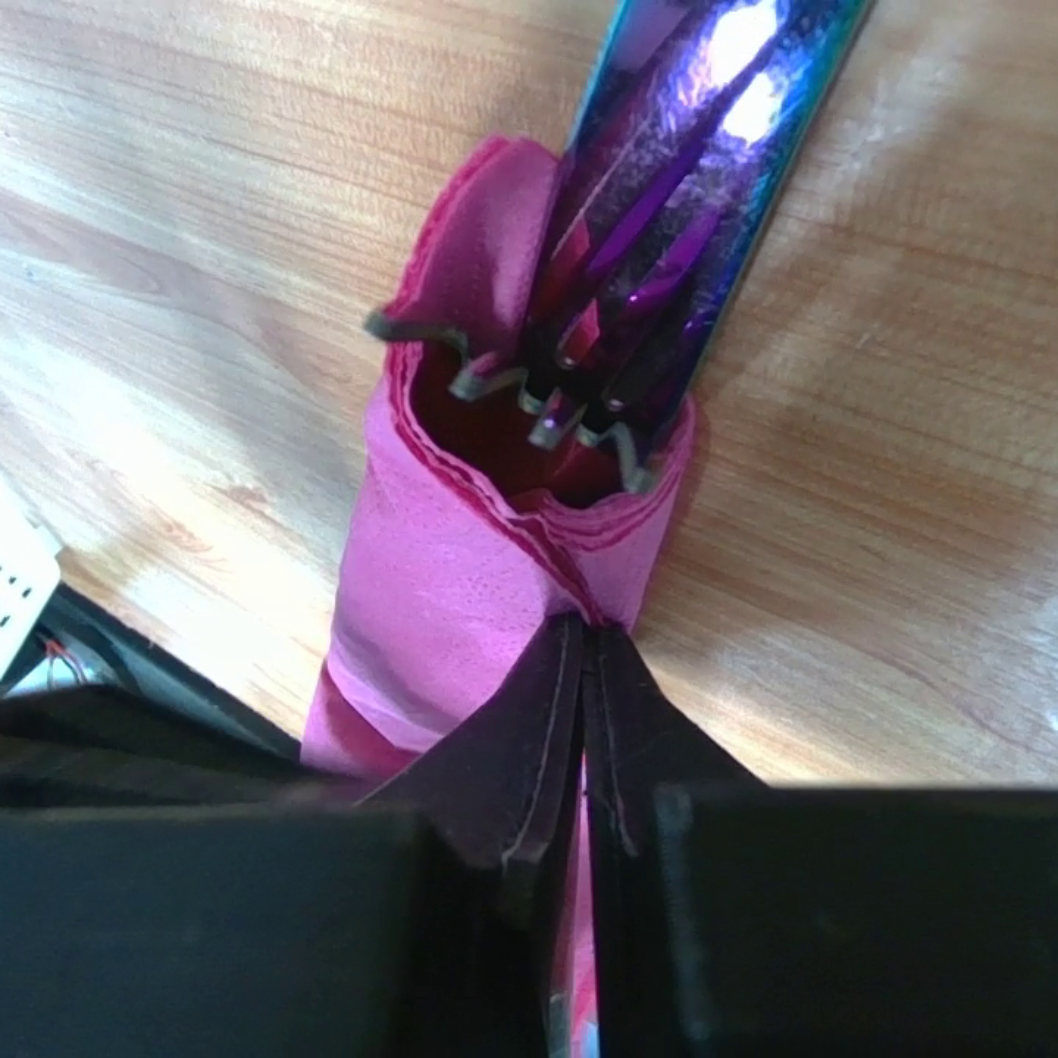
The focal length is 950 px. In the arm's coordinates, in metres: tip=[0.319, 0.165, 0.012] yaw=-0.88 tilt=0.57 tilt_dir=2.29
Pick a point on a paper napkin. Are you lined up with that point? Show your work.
Paper napkin: pixel (481, 579)
Spot straight below the gripper: (595, 619)
Offset right in the picture ≈ -0.013 m
Offset up in the picture ≈ 0.014 m
Picture right, in the arm's axes = (cos(yaw), sin(yaw)) = (cos(-0.88), sin(-0.88)) = (0.637, -0.771)
Picture up, in the arm's axes = (-sin(yaw), cos(yaw)) = (0.771, 0.637)
Move = offset right × picture right + offset up × picture up = -0.013 × (0.637, -0.771) + 0.014 × (0.771, 0.637) = (0.003, 0.019) m
Goal = tip + move = (0.319, 0.165) + (0.003, 0.019) = (0.322, 0.184) m
Distance to move = √(0.003² + 0.019²) = 0.019 m
Lined up (within 0.02 m)? 0.019 < 0.02, so yes
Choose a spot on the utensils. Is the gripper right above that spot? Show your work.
Utensils: pixel (697, 132)
Spot straight below the gripper: (595, 619)
Offset right in the picture ≈ 0.014 m
Offset up in the picture ≈ 0.087 m
Picture right, in the arm's axes = (cos(yaw), sin(yaw)) = (cos(-0.88), sin(-0.88)) = (0.637, -0.771)
Picture up, in the arm's axes = (-sin(yaw), cos(yaw)) = (0.771, 0.637)
Move = offset right × picture right + offset up × picture up = 0.014 × (0.637, -0.771) + 0.087 × (0.771, 0.637) = (0.076, 0.045) m
Goal = tip + move = (0.319, 0.165) + (0.076, 0.045) = (0.395, 0.210) m
Distance to move = √(0.076² + 0.045²) = 0.088 m
Lined up (within 0.02 m)? 0.088 ≥ 0.02, so no
